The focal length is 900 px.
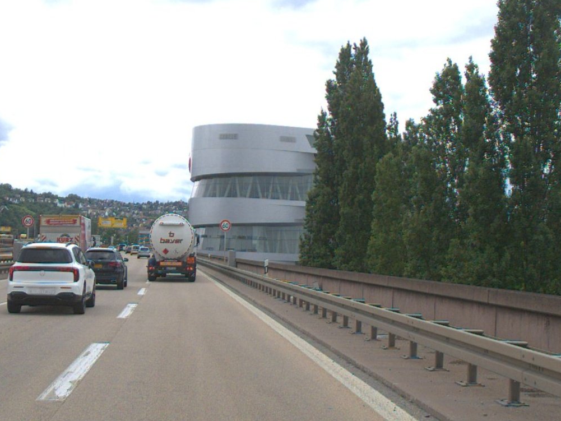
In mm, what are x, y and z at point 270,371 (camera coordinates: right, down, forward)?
(-125, 2024, 11933)

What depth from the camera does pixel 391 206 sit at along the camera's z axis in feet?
203

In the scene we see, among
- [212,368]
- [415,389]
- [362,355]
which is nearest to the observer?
[415,389]

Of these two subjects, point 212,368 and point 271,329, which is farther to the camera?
point 271,329

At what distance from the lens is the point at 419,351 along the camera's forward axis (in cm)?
1334

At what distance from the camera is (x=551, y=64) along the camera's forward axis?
40.9 metres

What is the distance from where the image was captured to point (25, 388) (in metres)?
9.83

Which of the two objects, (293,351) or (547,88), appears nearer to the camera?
(293,351)

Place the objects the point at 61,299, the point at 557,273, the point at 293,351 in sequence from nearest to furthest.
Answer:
the point at 293,351 → the point at 61,299 → the point at 557,273

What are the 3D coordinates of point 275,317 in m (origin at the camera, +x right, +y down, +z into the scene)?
(-0.13, 2.51, 22.27)

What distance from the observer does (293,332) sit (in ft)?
58.9

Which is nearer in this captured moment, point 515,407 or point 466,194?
point 515,407

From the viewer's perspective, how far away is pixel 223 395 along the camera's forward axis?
9.73m

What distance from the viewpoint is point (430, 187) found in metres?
52.1

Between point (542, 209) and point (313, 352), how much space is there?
31.0 m

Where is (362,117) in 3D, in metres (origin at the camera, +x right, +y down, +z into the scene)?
(6.49, -7.03, 73.26)

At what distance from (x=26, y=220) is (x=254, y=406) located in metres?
53.2

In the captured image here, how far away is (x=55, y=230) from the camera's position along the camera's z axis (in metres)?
53.7

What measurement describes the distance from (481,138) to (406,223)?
11.3 metres

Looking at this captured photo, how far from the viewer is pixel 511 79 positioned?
41888 millimetres

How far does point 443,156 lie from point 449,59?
521cm

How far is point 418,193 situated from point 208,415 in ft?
153

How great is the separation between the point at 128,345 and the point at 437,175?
3945cm
